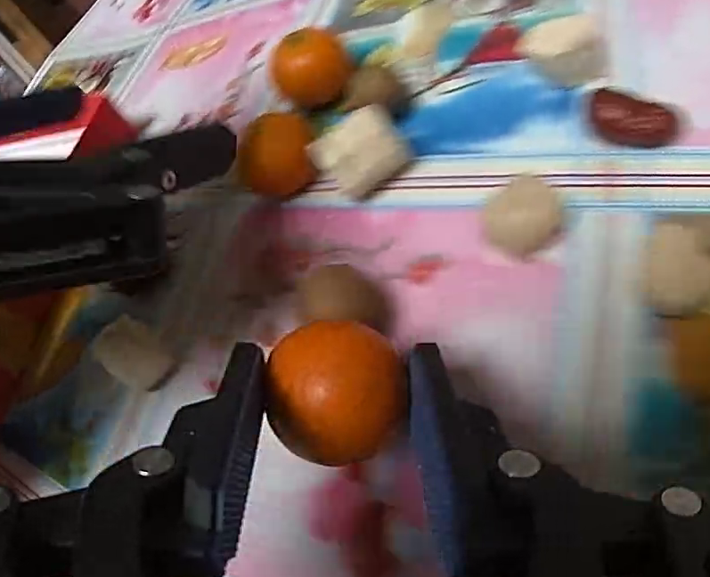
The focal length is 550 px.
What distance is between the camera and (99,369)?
7.79 inches

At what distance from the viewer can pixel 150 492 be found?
0.075m

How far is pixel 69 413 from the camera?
19.3 centimetres

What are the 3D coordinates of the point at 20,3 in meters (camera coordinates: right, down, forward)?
(-1.293, -1.067, 1.612)

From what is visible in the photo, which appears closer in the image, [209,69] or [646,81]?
[646,81]

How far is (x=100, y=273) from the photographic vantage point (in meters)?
0.118

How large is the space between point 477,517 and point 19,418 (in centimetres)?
21.0

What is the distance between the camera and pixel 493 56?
194mm

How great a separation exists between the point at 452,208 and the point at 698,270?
3.12 inches

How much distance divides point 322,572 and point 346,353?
0.062m

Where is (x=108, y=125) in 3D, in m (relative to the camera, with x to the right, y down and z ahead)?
(-0.127, -0.081, 0.253)

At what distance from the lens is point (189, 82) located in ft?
0.926

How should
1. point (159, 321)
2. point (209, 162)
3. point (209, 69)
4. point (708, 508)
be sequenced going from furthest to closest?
point (209, 69)
point (159, 321)
point (209, 162)
point (708, 508)

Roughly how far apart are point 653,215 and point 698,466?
7.1 centimetres

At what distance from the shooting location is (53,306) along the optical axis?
0.757 ft

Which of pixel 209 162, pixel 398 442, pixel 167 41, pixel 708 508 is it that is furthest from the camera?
pixel 167 41

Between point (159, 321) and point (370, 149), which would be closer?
point (370, 149)

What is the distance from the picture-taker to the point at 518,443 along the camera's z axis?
4.99 inches

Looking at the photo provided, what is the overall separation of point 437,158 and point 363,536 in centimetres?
12.1

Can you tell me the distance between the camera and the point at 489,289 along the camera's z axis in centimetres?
15.0

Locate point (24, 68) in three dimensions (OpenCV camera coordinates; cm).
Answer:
(-133.4, -85.5, 178.3)

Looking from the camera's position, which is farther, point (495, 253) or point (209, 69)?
point (209, 69)
